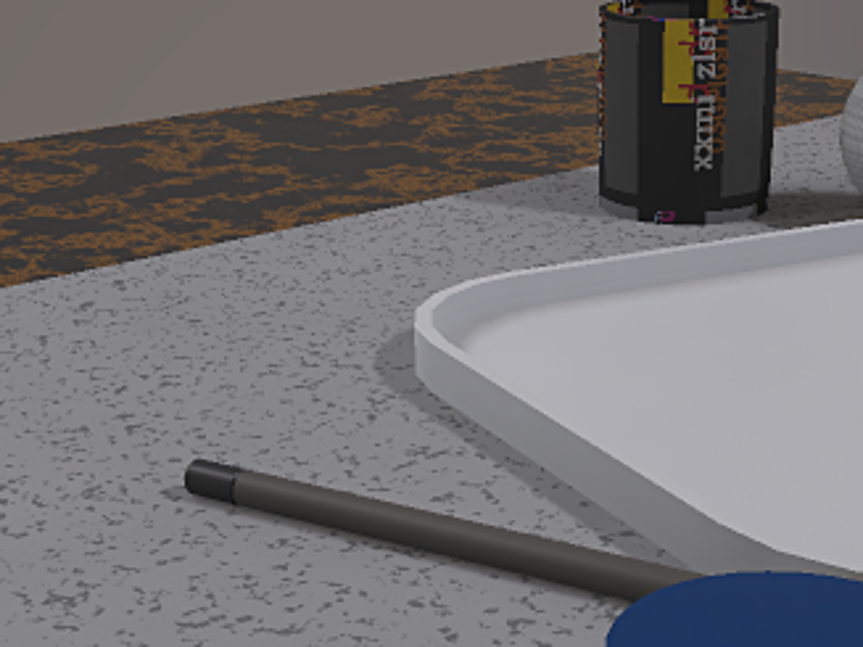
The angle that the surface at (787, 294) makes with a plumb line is 90 degrees.
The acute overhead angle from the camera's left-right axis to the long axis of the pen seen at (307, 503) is 32 degrees.
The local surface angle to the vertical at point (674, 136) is 1 degree.
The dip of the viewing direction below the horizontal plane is 17 degrees.
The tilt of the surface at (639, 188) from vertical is 2 degrees.
